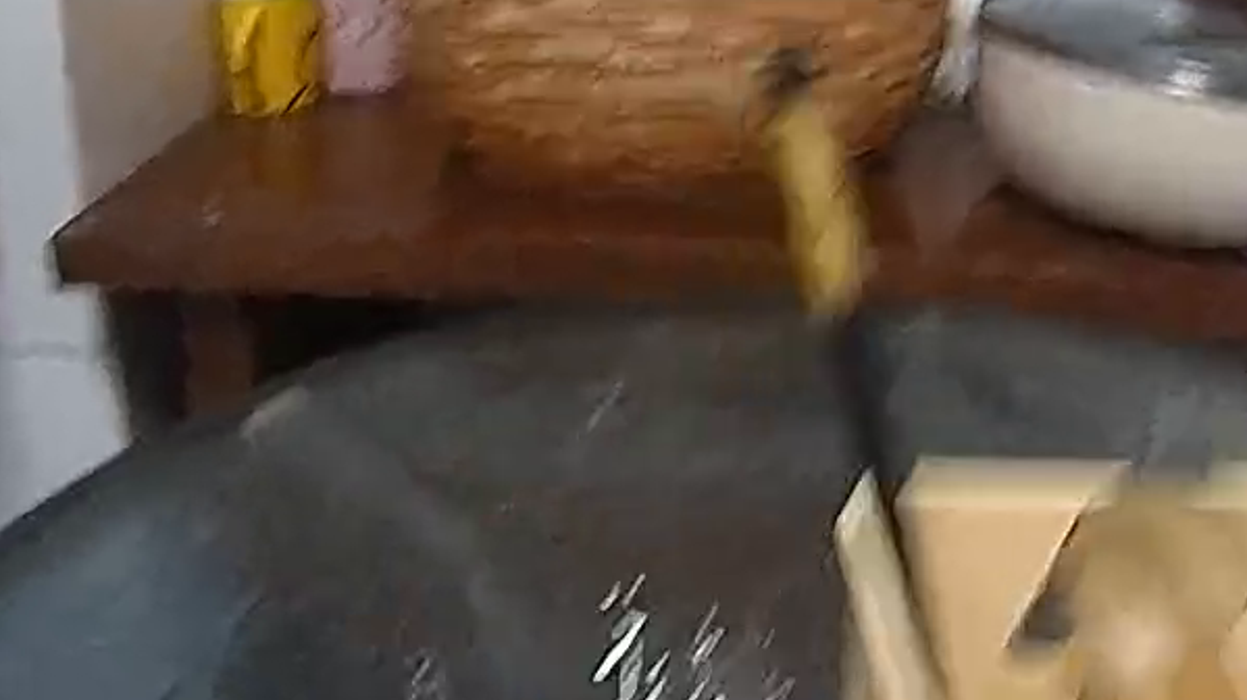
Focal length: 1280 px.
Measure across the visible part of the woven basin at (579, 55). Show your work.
Actual size ≈ 34.1 cm
Edges: (411, 54), (935, 54)
Size in pixels = 935 − 411 = 524 px
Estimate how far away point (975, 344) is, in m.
0.649
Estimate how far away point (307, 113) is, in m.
0.979
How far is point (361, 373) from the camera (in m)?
0.588
